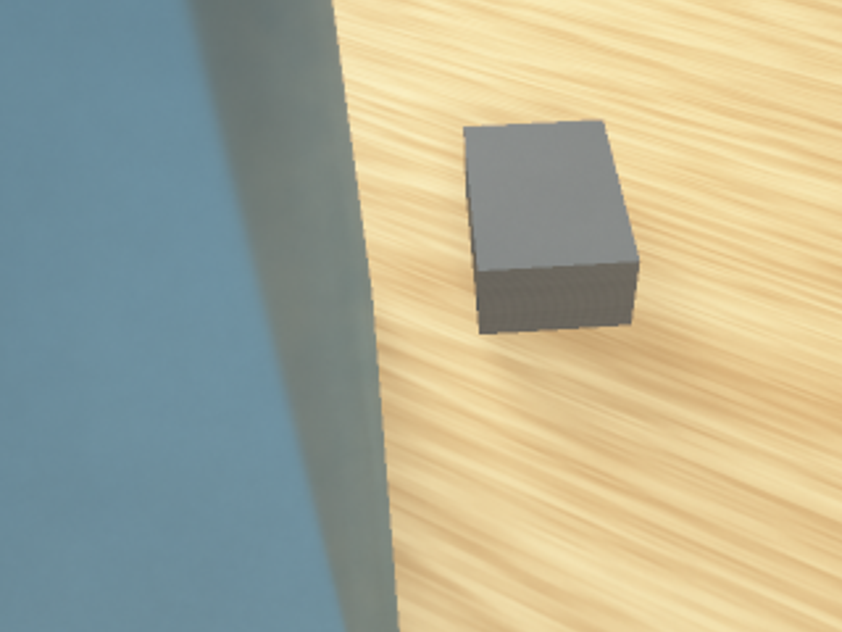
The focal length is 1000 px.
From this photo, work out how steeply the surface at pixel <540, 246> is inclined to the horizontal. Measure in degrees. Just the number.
0
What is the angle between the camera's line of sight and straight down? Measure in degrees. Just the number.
43
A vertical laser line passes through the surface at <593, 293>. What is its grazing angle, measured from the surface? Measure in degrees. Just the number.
0
